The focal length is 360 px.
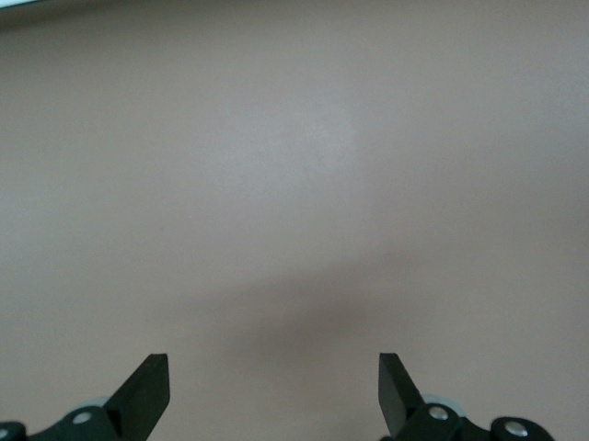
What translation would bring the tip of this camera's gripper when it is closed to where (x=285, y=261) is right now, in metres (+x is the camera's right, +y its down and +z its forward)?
(-0.008, -0.005, 0.389)

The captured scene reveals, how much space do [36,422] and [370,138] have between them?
2.272 feet

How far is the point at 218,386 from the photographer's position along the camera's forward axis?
1.854ft

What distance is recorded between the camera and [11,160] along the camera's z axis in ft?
1.773

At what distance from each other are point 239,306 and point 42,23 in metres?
0.517

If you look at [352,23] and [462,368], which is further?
[462,368]

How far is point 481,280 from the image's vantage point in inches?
21.91

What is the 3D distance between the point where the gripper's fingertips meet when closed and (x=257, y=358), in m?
0.429

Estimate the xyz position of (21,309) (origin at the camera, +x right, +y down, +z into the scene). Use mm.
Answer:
(-433, 133, 555)

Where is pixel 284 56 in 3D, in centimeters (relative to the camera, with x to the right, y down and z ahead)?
(-1.9, -25.3, 53.3)

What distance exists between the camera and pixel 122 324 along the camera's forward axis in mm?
558

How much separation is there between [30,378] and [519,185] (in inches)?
32.53

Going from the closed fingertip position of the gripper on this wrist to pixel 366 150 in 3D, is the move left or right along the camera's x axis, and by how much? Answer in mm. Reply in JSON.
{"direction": "right", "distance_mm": 116}

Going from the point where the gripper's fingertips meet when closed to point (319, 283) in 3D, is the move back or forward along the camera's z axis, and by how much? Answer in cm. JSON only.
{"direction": "forward", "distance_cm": 39.1}

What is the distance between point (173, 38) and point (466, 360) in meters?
0.675

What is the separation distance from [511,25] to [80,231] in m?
0.728

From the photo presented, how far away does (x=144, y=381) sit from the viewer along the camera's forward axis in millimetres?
128

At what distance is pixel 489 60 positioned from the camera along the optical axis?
1.757 ft

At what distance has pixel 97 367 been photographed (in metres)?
0.562

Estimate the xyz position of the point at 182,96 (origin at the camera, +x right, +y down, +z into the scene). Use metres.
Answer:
(-0.173, -0.193, 0.536)

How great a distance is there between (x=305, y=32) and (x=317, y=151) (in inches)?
7.00

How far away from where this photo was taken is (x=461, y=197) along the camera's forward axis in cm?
54.8

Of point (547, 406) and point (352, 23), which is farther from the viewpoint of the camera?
point (547, 406)

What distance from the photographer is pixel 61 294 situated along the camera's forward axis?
554mm
